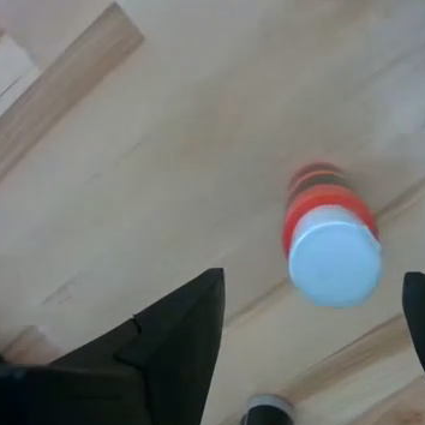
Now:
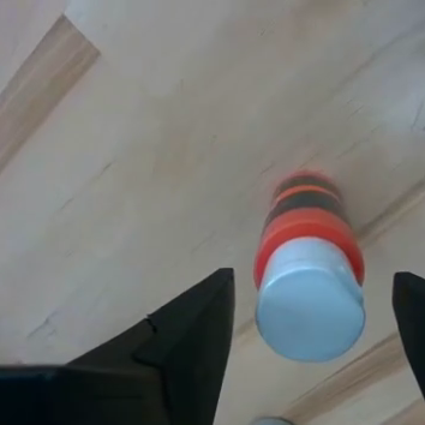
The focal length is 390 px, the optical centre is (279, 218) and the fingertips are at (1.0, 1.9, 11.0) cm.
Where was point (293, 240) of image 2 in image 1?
[318, 207]
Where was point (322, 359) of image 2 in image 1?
[345, 305]
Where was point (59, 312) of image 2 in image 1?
[75, 280]
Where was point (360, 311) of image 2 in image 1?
[379, 263]
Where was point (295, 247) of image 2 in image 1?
[321, 212]
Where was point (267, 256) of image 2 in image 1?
[294, 221]
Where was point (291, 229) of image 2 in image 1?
[315, 199]
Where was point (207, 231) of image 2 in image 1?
[226, 210]
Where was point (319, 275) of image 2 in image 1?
[345, 229]
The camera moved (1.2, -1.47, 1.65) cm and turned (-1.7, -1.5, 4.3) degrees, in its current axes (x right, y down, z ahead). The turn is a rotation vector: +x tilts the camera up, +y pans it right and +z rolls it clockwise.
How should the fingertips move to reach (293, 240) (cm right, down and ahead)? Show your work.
Match in image 1: (318, 207)
Lens distortion: small
With the camera's turn undone = (318, 207) rotated by (1.7, 1.5, -4.3) degrees = (327, 192)
Parallax in y = 192 - 240 = -48 px
Pixels from centre = 192 - 218 = -26 px
Depth = (focal length × move down - pixels from centre × move ahead) / parallax = (390 × (-1.47) - (-26) × 1.65) / (-48) = (-573.3 - (-42.9)) / (-48) = -530.4 / (-48) = 11.0 cm
Right of the camera = (x - centre x) × depth / focal length = (293 - 279) × 11.0 / 390 = 0.4 cm
Down from the camera = (y - centre y) × depth / focal length = (240 - 218) × 11.0 / 390 = 0.6 cm
Offset = (right, down, depth) - fingertips = (0.4, 0.6, 11.0) - (1.0, 1.9, 11.0) = (-0.6, -1.3, 0.0) cm
Is that point where the fingertips would close? maybe
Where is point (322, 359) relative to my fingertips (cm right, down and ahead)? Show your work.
Match in image 1: (345, 305)
Lens distortion: small
With the camera's turn undone = (345, 305) rotated by (1.7, 1.5, -4.3) degrees = (361, 288)
Parallax in y = 288 - 359 = -71 px
Pixels from centre = 288 - 218 = 70 px
Depth = (focal length × move down - pixels from centre × move ahead) / parallax = (390 × (-1.47) - 70 × 1.65) / (-71) = (-573.3 - 115.5) / (-71) = -688.8 / (-71) = 9.7 cm
Right of the camera = (x - centre x) × depth / focal length = (322 - 279) × 9.7 / 390 = 1.1 cm
Down from the camera = (y - centre y) × depth / focal length = (359 - 218) × 9.7 / 390 = 3.5 cm
Offset = (right, down, depth) - fingertips = (1.1, 3.5, 9.7) - (1.0, 1.9, 11.0) = (0.1, 1.6, -1.3) cm
Is that point where the fingertips would close? maybe
